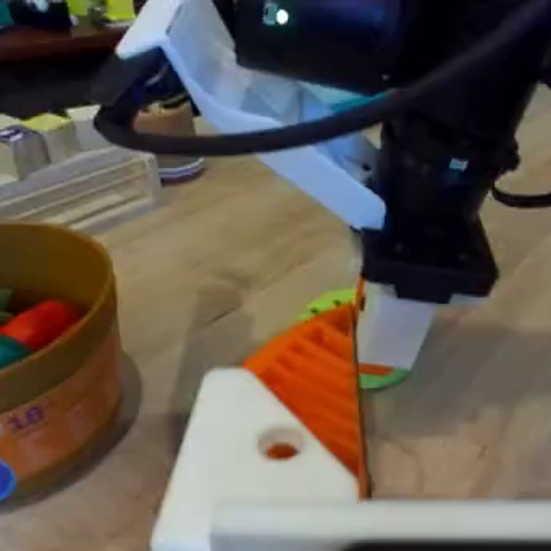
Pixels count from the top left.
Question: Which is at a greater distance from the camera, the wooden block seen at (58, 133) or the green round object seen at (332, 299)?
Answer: The wooden block is further away.

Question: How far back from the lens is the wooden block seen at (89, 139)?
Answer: 518 mm from the camera.

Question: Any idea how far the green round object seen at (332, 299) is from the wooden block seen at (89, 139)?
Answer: Looks like 272 mm.

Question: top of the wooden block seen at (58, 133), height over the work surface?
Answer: Its top is 80 mm up.

